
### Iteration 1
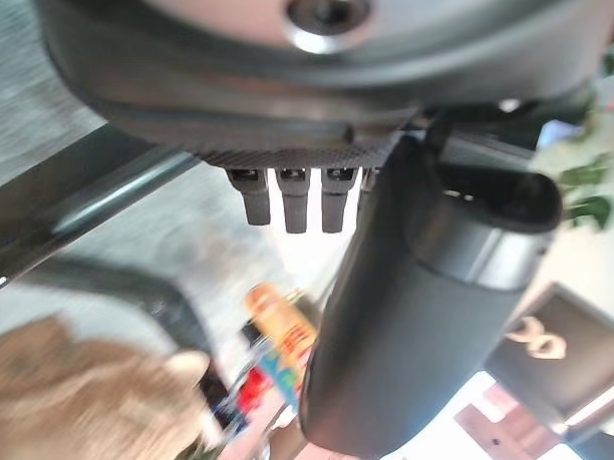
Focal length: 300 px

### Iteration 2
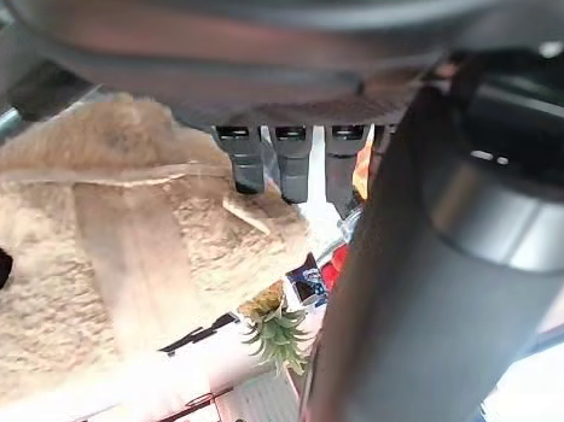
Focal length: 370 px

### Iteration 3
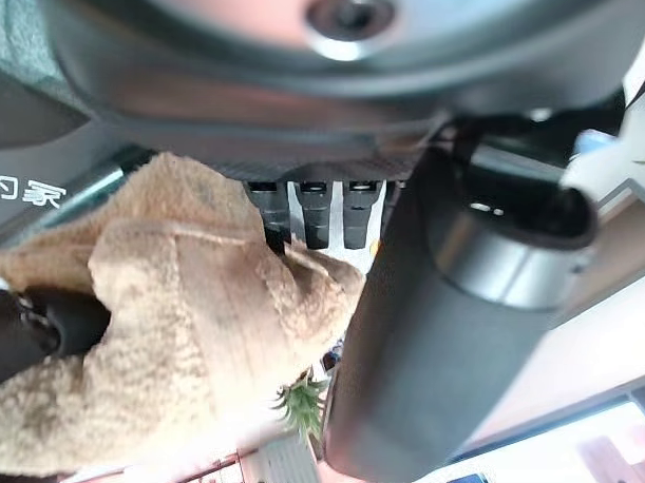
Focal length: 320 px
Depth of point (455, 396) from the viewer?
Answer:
6.0 cm
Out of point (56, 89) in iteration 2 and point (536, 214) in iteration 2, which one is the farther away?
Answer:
point (56, 89) in iteration 2
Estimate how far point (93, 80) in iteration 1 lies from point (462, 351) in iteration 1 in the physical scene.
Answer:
8.4 cm
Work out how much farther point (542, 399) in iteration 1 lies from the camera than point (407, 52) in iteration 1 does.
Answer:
100.3 cm
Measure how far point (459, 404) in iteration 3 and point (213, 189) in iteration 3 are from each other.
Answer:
11.9 cm
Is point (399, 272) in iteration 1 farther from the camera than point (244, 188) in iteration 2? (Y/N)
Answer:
N
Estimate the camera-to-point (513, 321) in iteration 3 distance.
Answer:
5.1 cm
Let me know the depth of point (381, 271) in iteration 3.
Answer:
6.3 cm
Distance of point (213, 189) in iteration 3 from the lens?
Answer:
13.9 cm
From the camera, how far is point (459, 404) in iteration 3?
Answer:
6.1 cm
